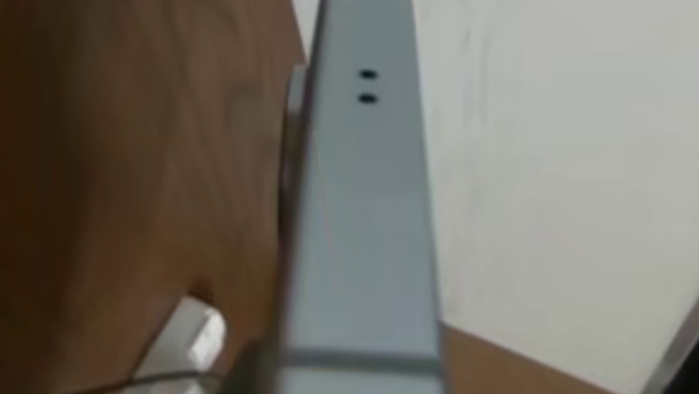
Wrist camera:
Measured from the camera, the spot at [468, 89] is 24.2 inches away.
From the lens, the spot at [409, 185] is about 3.6 inches away.
Of the spot at [82, 112] and the spot at [72, 345], the more distant from the viewpoint is the spot at [72, 345].
Ranking the spot at [171, 20] and the spot at [483, 173] by depth, the farther comes out as the spot at [483, 173].
The distance between the lens and the spot at [264, 121] is 25.5 inches.
